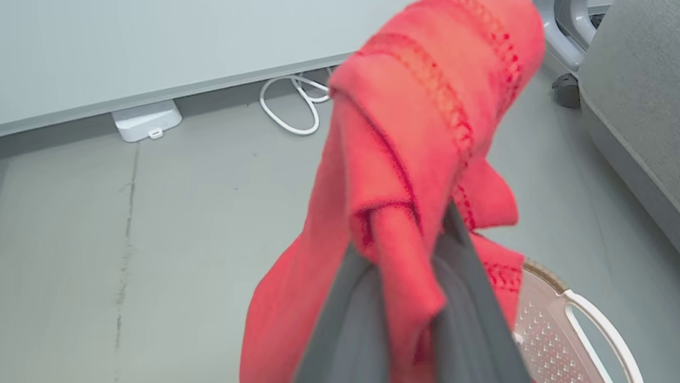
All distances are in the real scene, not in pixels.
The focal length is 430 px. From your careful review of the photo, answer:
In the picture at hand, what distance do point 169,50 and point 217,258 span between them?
1.006ft

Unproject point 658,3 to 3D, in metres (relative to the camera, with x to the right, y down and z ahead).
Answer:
(0.358, -0.212, 0.401)

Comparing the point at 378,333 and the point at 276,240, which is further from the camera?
the point at 276,240

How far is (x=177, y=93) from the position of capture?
2.319 feet

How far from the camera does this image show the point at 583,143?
653mm

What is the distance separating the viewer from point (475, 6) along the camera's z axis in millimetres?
78

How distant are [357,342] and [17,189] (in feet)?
2.651

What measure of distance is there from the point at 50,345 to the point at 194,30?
1.427 ft

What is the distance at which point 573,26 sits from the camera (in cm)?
72.9

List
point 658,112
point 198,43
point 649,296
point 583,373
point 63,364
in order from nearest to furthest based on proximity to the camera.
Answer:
point 583,373
point 658,112
point 649,296
point 63,364
point 198,43

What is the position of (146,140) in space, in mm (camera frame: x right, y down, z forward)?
(-310, -85, 748)

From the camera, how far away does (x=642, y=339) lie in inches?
18.70

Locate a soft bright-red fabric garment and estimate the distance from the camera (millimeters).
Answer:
(429, 86), 70 millimeters

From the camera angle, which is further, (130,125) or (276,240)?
(130,125)

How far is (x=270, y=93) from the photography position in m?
0.788

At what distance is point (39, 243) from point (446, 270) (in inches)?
28.45

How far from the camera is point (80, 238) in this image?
2.137 feet

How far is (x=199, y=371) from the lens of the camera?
531 mm
